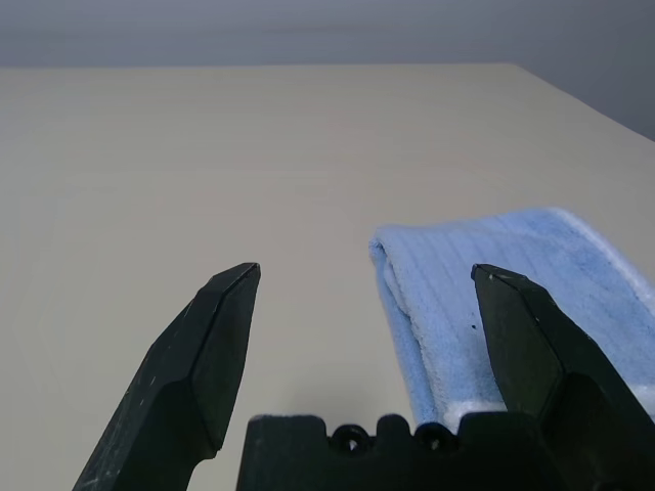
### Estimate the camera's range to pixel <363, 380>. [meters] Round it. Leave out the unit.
0.20

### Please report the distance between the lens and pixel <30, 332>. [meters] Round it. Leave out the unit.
0.23

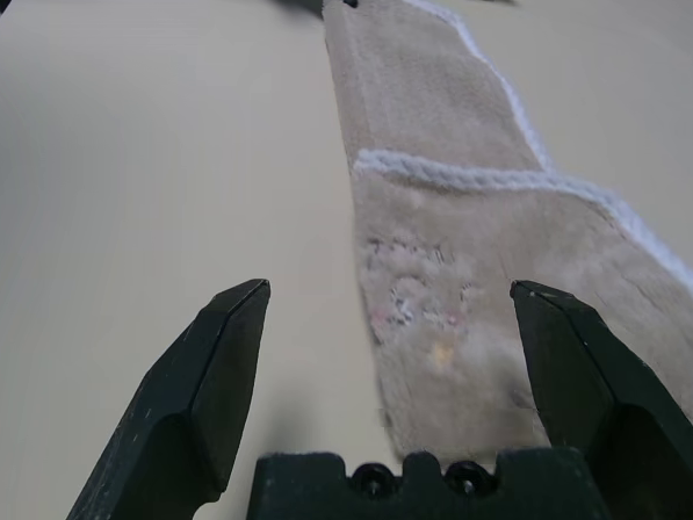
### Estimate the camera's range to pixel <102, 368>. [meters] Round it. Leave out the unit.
0.15

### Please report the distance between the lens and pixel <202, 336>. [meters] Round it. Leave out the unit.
0.09

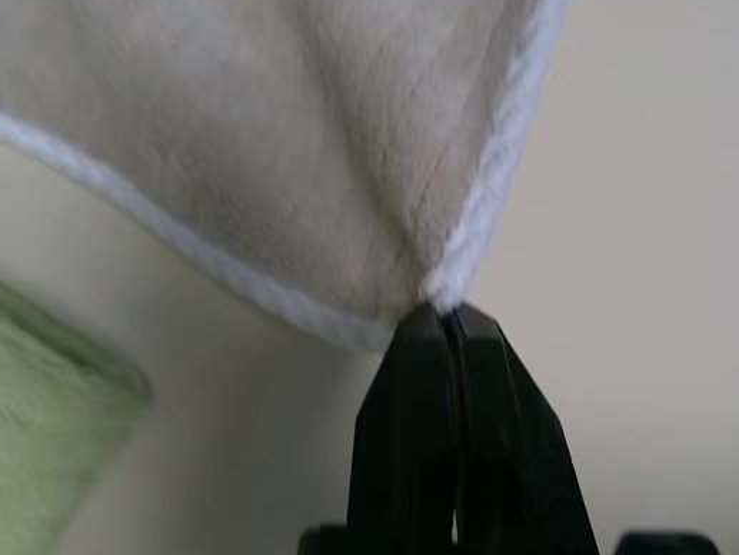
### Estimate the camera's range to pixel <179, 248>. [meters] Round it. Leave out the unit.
0.18

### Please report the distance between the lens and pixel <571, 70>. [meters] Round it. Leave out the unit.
0.19

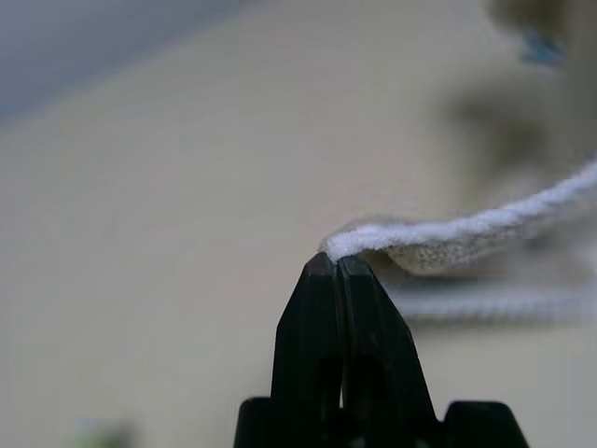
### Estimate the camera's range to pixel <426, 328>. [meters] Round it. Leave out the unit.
0.21

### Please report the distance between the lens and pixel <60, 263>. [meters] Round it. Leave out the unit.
0.38

